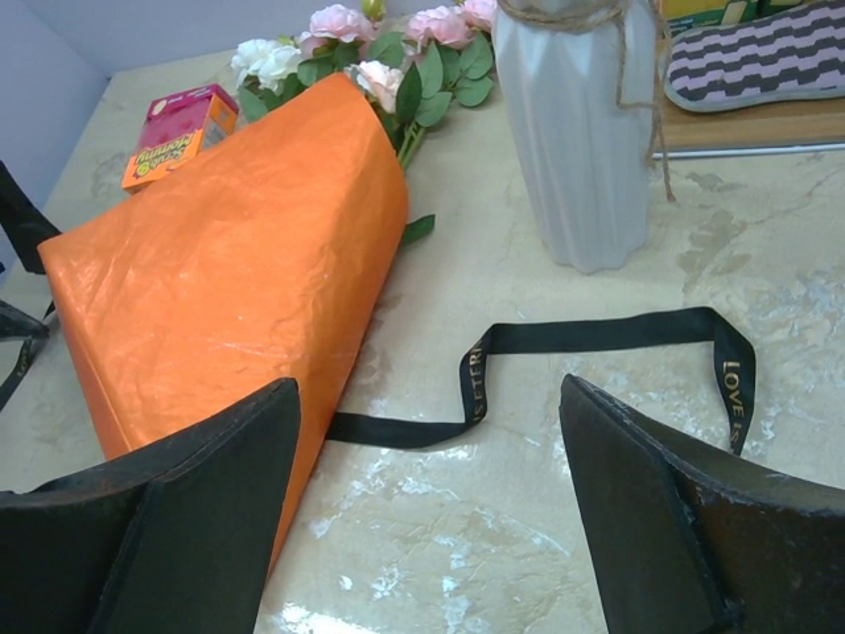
Someone facing the camera is told to glance toward the vase. With 12 o'clock straight ahead, should they glance nearer 3 o'clock or 9 o'clock? -> 9 o'clock.
Seen from the wrist camera, if the vase were carried over to a box held by the gripper, which way would the vase move, left or right? -> Left.
